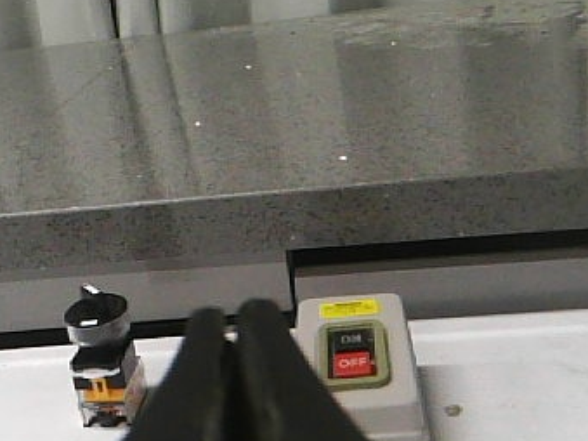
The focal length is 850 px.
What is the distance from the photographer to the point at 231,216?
51.6cm

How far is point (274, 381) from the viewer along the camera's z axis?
9.2cm

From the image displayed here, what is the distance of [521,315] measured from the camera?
1.770 ft

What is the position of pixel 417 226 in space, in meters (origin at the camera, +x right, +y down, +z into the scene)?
(0.072, 0.003, 0.513)

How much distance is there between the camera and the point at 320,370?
0.414 m

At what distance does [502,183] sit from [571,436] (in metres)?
0.140

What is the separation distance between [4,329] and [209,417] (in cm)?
51.6

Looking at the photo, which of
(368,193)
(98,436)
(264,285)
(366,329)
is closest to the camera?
(366,329)

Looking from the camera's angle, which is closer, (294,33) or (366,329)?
(366,329)

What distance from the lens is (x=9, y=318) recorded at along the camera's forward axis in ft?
1.842

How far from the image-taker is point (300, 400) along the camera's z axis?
0.089 metres

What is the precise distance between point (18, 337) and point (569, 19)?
0.621m

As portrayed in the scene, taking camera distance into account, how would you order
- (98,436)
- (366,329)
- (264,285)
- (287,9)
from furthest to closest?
1. (287,9)
2. (264,285)
3. (98,436)
4. (366,329)

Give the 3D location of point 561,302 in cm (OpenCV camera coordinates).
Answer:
(16.0, 4.8, 53.9)

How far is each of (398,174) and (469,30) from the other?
430 mm

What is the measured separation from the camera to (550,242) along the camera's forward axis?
526mm

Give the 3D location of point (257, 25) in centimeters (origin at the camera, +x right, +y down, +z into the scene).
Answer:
(-4.6, -25.2, 108.8)

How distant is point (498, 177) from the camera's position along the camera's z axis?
0.498 m

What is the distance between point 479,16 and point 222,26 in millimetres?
356

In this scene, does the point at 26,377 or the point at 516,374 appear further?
the point at 26,377

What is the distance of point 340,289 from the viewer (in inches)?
21.43

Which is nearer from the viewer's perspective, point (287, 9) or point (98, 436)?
point (98, 436)

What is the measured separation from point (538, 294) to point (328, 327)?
0.159 m
